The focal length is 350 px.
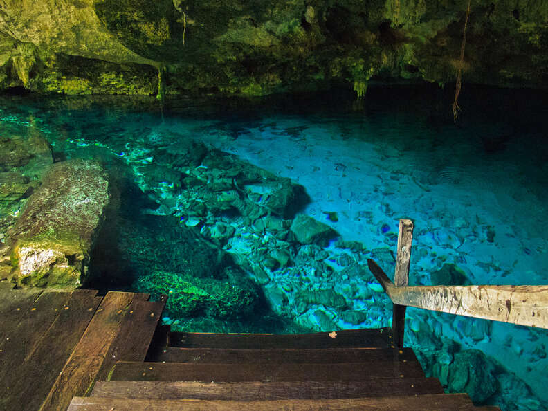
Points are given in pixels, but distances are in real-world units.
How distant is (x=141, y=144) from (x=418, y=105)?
8.05m

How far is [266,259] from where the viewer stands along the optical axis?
4.84 meters

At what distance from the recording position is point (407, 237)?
2.50m

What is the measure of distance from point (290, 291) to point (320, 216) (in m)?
1.67

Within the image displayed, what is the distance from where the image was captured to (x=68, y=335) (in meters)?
2.35

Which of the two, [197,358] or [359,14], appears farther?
[359,14]

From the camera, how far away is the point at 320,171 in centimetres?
699

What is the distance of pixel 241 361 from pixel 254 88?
10.2 m

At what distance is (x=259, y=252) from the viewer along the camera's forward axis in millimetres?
4965

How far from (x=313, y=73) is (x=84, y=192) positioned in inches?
338

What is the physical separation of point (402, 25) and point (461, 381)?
30.8 ft

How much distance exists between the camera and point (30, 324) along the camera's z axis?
246 cm

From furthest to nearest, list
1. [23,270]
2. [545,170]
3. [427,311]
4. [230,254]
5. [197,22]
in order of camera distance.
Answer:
[197,22], [545,170], [230,254], [427,311], [23,270]

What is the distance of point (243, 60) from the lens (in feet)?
34.7

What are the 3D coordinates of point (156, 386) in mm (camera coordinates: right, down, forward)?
(-578, 892, 1748)

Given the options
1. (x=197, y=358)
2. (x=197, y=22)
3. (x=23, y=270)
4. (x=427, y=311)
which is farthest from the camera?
(x=197, y=22)

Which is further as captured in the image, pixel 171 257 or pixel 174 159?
pixel 174 159

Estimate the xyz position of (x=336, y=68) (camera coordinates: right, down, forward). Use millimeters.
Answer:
(1945, -4266, 11008)

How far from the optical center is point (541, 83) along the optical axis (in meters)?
11.3

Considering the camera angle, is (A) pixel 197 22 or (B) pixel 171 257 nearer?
(B) pixel 171 257

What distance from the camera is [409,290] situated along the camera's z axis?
219 centimetres

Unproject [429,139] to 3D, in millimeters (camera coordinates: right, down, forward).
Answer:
(3616, -1538, 8250)

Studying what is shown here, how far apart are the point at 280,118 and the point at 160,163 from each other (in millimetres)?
3812
